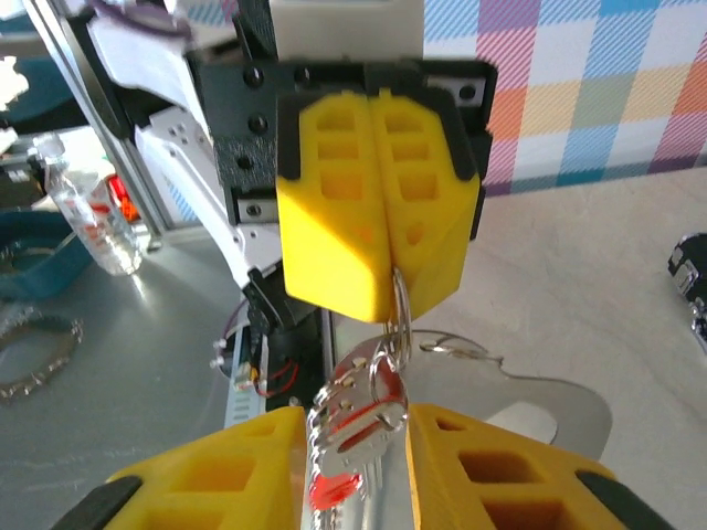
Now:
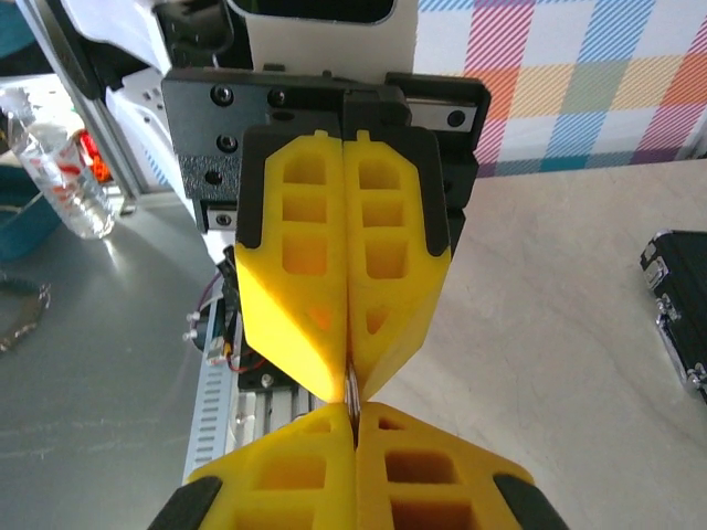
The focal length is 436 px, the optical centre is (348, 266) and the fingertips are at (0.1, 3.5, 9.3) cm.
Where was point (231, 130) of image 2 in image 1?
[262, 110]
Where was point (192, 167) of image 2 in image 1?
[225, 152]
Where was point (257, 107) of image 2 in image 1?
[286, 85]
